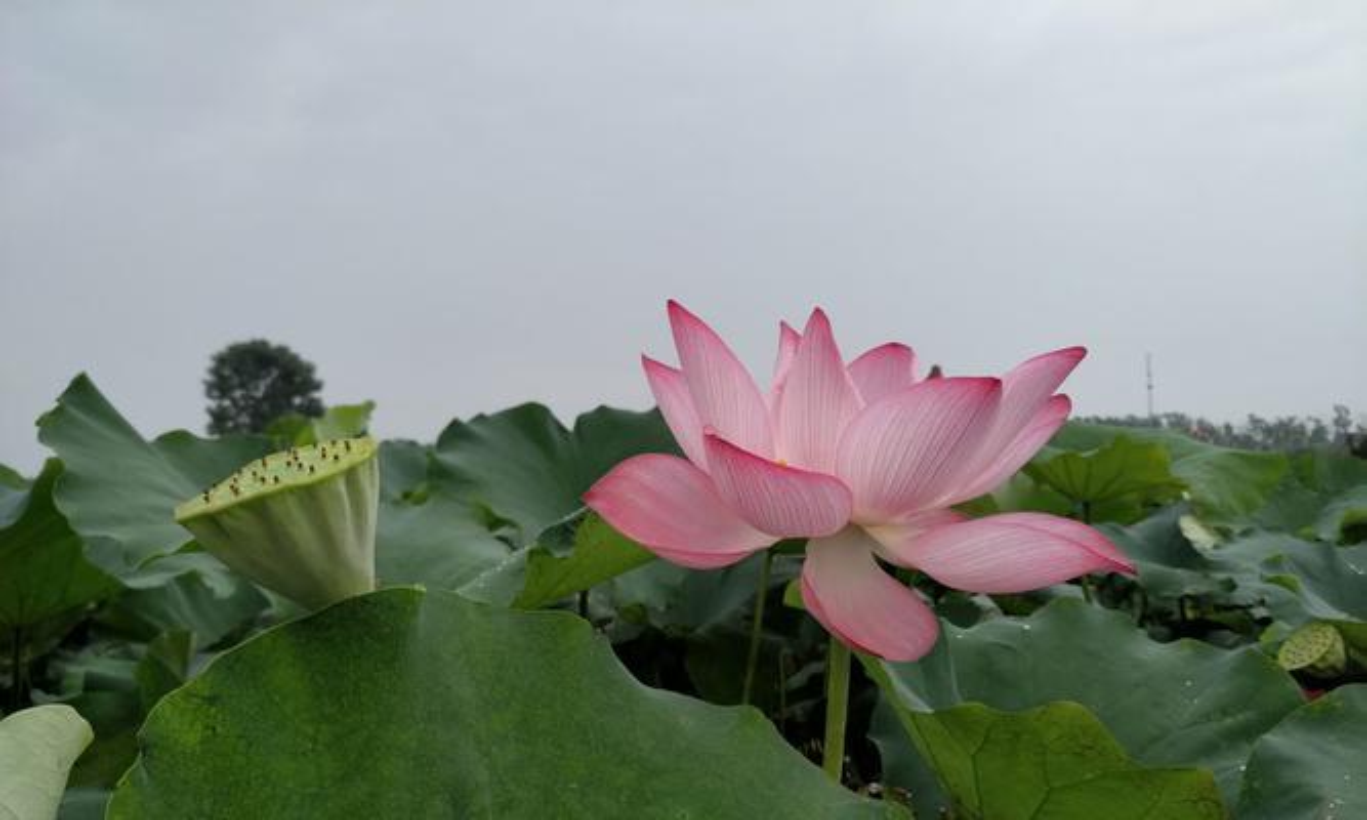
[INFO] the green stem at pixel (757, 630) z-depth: 128.6 cm
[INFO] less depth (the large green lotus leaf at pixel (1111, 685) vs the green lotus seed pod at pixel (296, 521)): the green lotus seed pod
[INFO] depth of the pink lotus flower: 86.8 cm
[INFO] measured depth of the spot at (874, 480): 86.2 cm
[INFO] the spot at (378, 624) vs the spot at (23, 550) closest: the spot at (378, 624)
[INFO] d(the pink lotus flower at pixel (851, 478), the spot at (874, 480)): 1.2 cm
